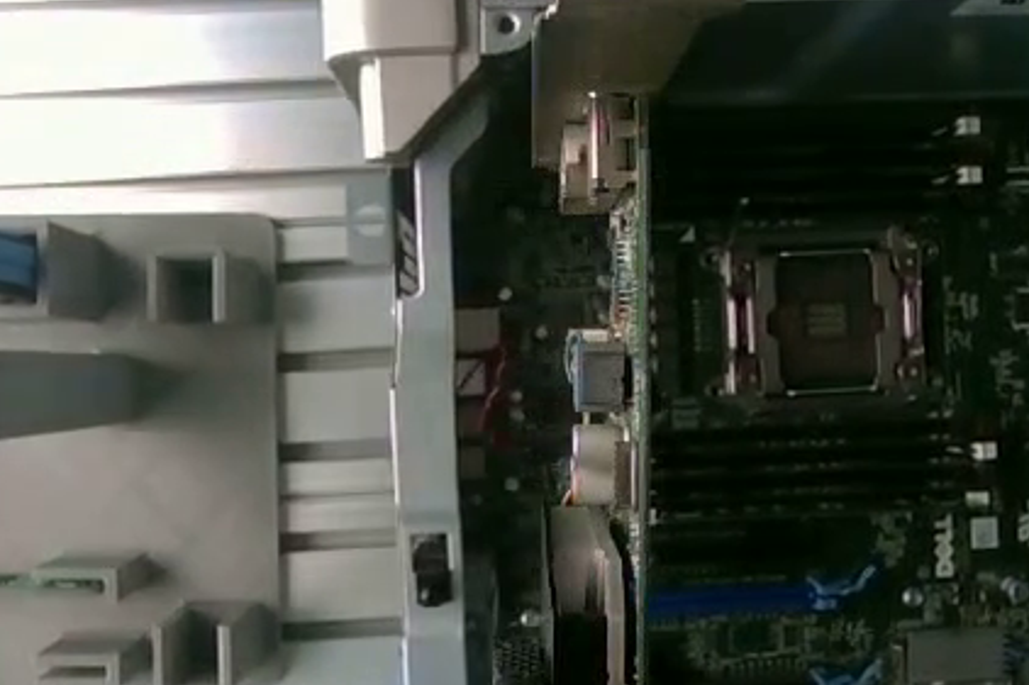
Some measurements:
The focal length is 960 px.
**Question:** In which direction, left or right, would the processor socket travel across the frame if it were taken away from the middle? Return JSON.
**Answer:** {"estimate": "right"}

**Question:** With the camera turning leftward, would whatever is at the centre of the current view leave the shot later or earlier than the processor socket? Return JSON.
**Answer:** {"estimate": "later"}

